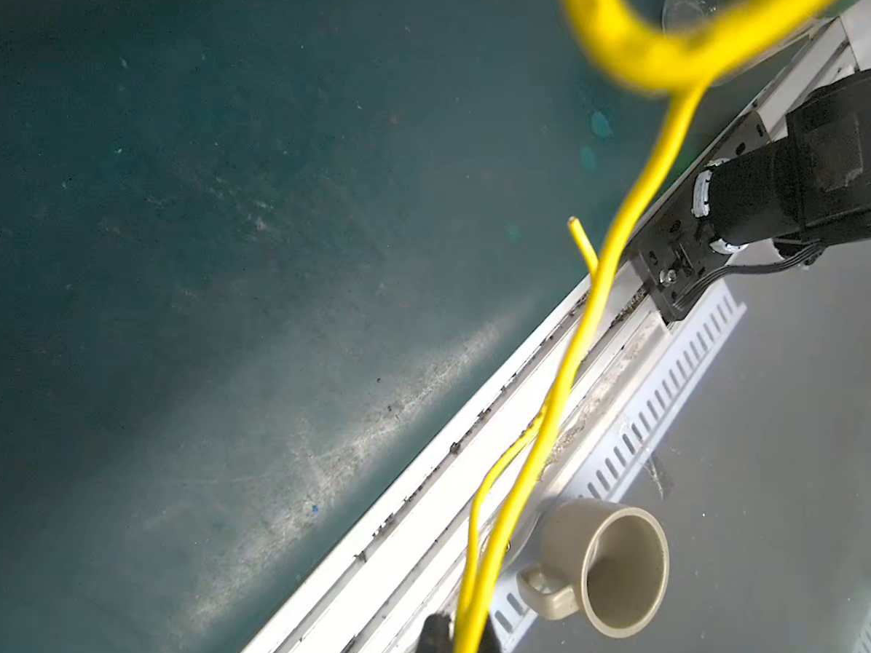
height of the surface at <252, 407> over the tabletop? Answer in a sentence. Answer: It's 0 inches up.
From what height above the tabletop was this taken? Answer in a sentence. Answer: It's 10 inches up.
